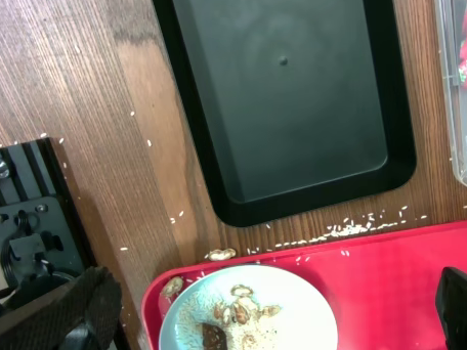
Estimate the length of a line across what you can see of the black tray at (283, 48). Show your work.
Actual span: about 20.9 cm
Edge pixels: (184, 107), (400, 53)
Span in pixels = sqrt((400 - 184)^2 + (107 - 53)^2) = 223 px
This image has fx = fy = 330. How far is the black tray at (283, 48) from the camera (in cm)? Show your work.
Depth = focal length * actual span / span in pixels = 330 * 20.9 / 223 = 30.9 cm
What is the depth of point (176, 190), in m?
0.328
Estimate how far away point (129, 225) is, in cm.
33.1
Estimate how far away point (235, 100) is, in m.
0.314
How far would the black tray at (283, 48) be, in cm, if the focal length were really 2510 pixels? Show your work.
Depth = focal length * actual span / span in pixels = 2510 * 20.9 / 223 = 235.2 cm
